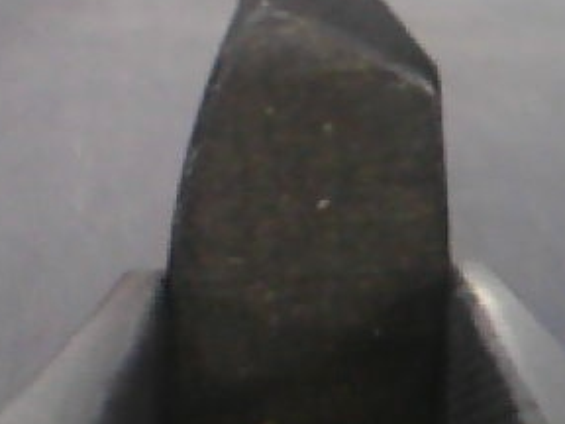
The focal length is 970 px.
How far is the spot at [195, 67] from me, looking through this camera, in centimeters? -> roughly 62.5 centimeters
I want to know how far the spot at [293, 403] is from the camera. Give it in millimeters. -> roughly 131 millimeters
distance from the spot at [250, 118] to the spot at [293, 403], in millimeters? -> roughly 38 millimeters
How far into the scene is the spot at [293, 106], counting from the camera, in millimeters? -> roughly 123 millimeters
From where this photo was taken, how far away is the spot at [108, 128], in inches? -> roughly 22.8 inches
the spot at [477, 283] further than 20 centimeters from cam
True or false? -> false
